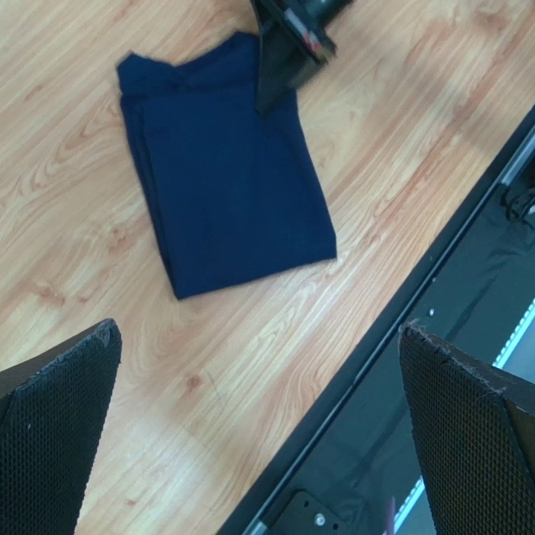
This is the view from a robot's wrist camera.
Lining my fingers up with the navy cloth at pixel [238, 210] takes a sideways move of 2.5 cm left.
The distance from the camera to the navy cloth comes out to 52.9 cm.
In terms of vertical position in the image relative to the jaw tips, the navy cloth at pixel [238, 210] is further up.
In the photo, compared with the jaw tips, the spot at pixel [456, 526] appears lower.
